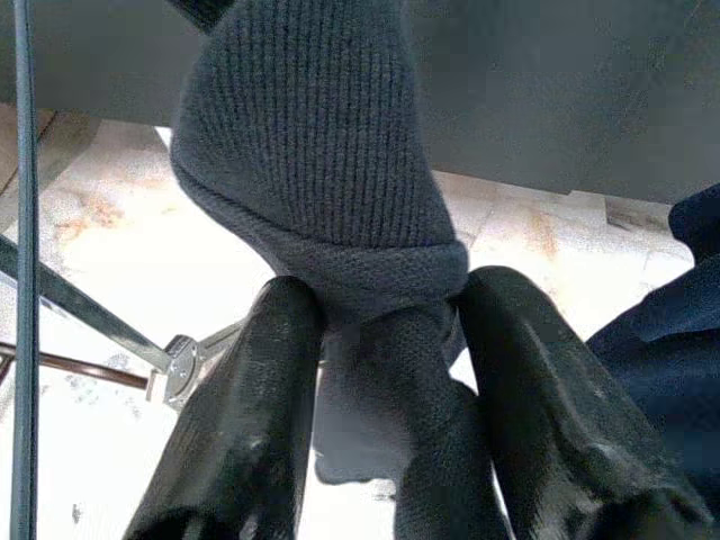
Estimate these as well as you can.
<question>From this vantage point, how far off is the spot at pixel 294,47 in m?</question>
<answer>0.067 m from the camera.</answer>
<question>From this vantage point, how far off is the spot at pixel 27,302 in m?</question>
<answer>0.195 m from the camera.</answer>
<question>From this vantage point, how far off is the spot at pixel 520,48 in m?</question>
<answer>0.479 m from the camera.</answer>
<question>From this vantage point, how far off is the spot at pixel 410,134 in m?</question>
<answer>0.073 m from the camera.</answer>
<question>From this vantage point, how far off is the spot at pixel 386,230 in m?</question>
<answer>0.076 m from the camera.</answer>
<question>From this vantage point, how far off is the spot at pixel 381,137 in m?</question>
<answer>0.071 m from the camera.</answer>
